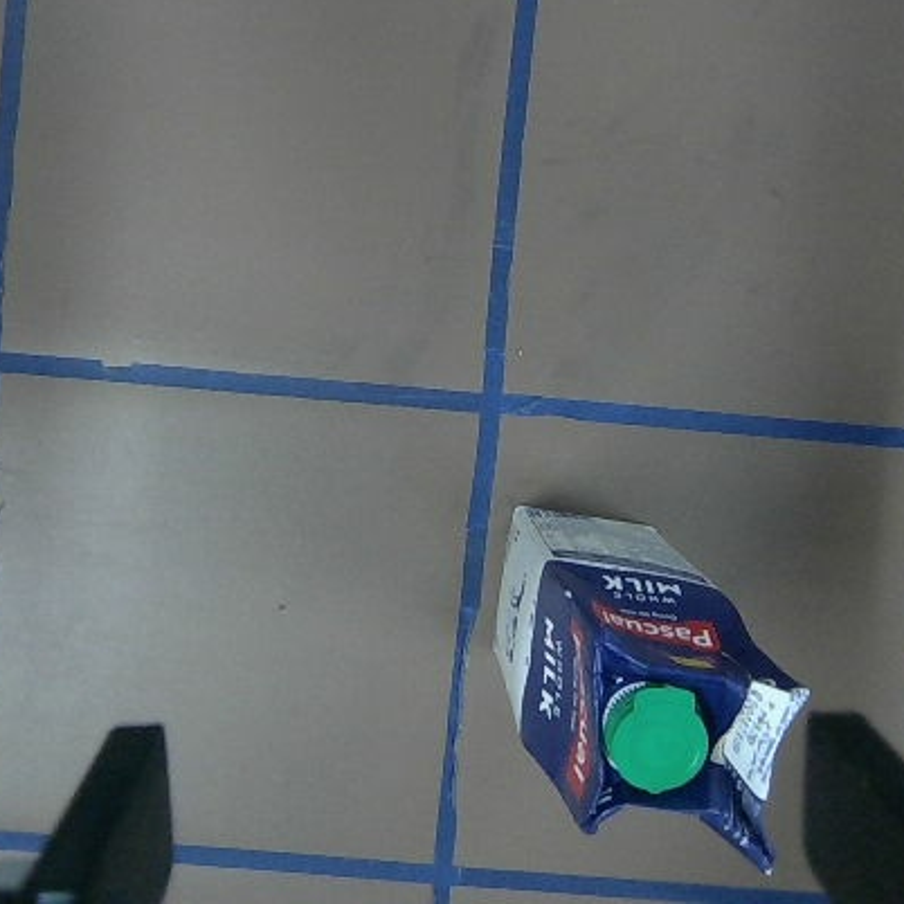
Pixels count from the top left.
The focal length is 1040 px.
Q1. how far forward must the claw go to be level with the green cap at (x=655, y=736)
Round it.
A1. 0.16 meters

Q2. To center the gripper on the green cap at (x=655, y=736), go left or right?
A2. Right

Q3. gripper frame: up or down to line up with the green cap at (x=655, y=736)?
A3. Down

